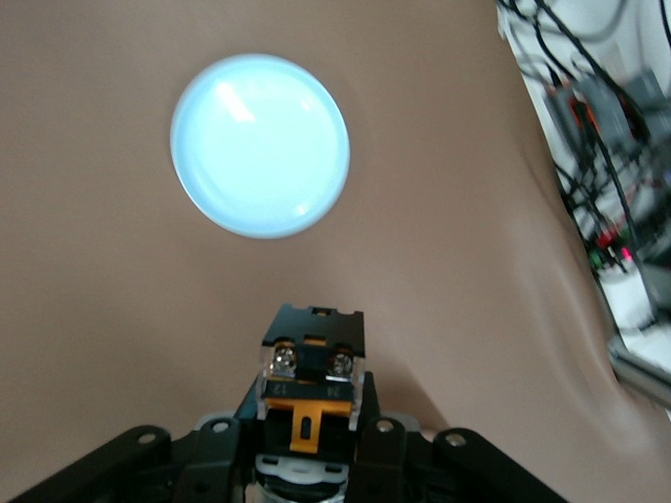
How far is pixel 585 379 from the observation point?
0.637 meters

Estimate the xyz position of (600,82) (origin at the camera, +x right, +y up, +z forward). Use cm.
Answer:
(31.1, 20.7, 48.0)

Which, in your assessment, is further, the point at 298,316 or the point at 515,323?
the point at 515,323

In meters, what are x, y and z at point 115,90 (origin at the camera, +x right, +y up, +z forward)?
(-0.226, 0.168, 0.408)

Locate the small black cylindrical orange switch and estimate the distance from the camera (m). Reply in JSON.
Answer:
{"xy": [311, 370], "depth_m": 0.121}

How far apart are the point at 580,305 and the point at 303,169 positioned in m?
0.458

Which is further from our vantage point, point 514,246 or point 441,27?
point 514,246

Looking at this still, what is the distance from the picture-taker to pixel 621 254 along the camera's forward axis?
553 mm

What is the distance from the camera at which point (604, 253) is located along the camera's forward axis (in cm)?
55.8

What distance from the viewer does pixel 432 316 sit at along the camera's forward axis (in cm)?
55.0

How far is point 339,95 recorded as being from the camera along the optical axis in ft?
1.507

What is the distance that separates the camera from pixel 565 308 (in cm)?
59.8

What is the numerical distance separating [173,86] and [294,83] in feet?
0.411

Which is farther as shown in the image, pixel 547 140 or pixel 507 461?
pixel 547 140

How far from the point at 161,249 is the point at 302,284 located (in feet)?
0.541

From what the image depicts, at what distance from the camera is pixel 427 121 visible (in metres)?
0.488

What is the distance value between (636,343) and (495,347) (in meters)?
0.224

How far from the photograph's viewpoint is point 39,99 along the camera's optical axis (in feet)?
1.295
